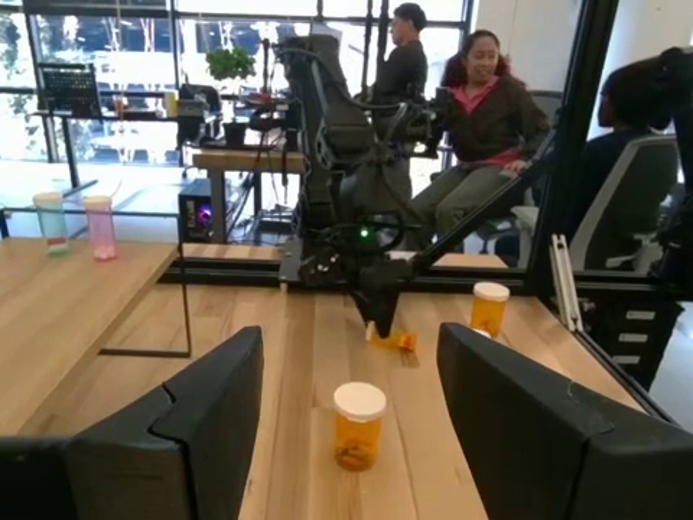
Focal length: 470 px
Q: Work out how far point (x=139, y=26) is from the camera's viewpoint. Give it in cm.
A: 353 cm
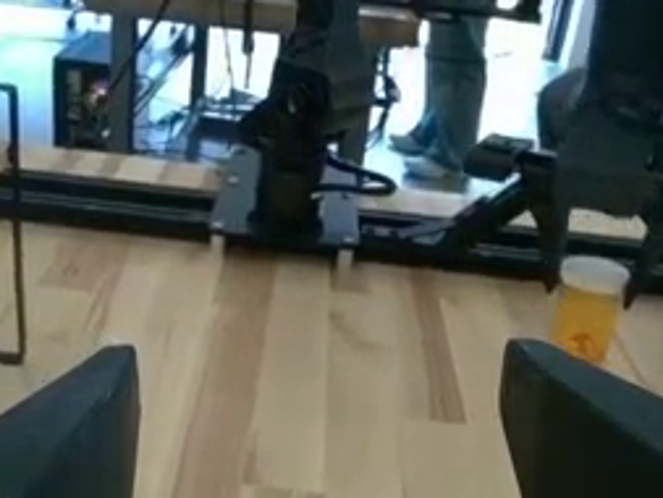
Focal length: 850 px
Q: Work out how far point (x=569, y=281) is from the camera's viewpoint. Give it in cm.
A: 59 cm
